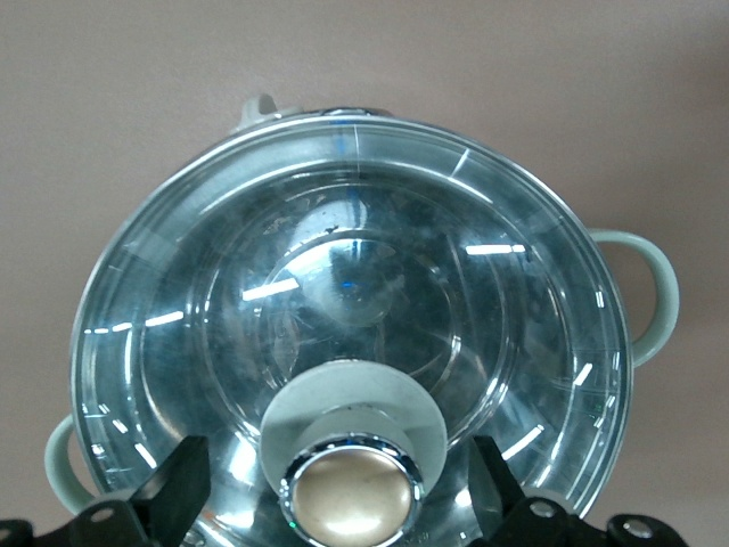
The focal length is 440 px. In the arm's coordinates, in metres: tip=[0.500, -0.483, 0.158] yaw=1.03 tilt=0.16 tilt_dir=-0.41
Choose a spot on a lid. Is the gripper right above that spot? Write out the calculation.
Lid: at (340, 234)
Where the gripper would land: (340, 445)
Offset right in the image ≈ 0.000 m
Offset up in the image ≈ 0.071 m
Image right, in the arm's axes = (cos(yaw), sin(yaw)) = (cos(1.03), sin(1.03)) = (0.515, 0.857)
Image up, in the arm's axes = (-sin(yaw), cos(yaw)) = (-0.857, 0.515)
Move = offset right × image right + offset up × image up = 0.000 × (0.515, 0.857) + 0.071 × (-0.857, 0.515) = (-0.061, 0.037) m
Target = tip + move = (0.500, -0.483) + (-0.061, 0.037) = (0.439, -0.446) m
Distance to move = √((-0.061)² + 0.037²) = 0.071 m
Lined up (within 0.02 m)? 0.071 ≥ 0.02, so no
